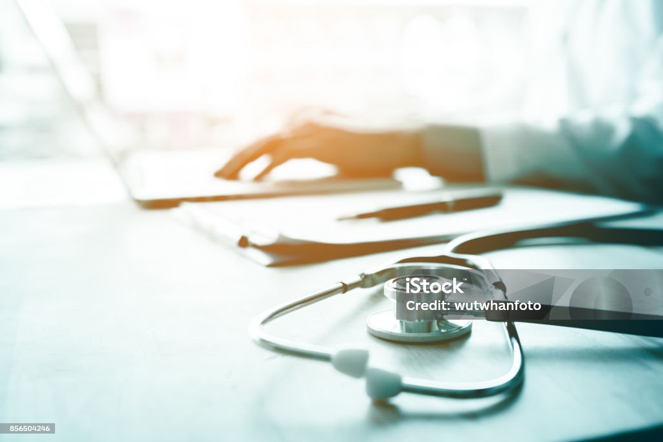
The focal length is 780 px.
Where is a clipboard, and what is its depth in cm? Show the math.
Position in the image: (373, 236)
Opposite edges: (180, 219), (641, 206)
Size in the image = √((641 − 180)² + (219 − 206)²) = 461 px
Real size ≈ 29.8 cm
Depth = focal length × real size / size in the image = 780 × 29.8 / 461 = 50.4 cm
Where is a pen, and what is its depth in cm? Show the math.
Position in the image: (432, 208)
Opposite edges: (338, 219), (500, 198)
Size in the image = √((500 − 338)² + (219 − 198)²) = 163 px
Real size ≈ 11.2 cm
Depth = focal length × real size / size in the image = 780 × 11.2 / 163 = 53.6 cm
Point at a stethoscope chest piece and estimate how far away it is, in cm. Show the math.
Position in the image: (412, 320)
Opposite edges: (373, 313), (471, 329)
Size in the image = √((471 − 373)² + (329 − 313)²) = 99 px
Real size ≈ 4.4 cm
Depth = focal length × real size / size in the image = 780 × 4.4 / 99 = 34.7 cm
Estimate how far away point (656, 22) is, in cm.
77.5
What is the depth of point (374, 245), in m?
0.446
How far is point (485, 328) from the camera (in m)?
0.346
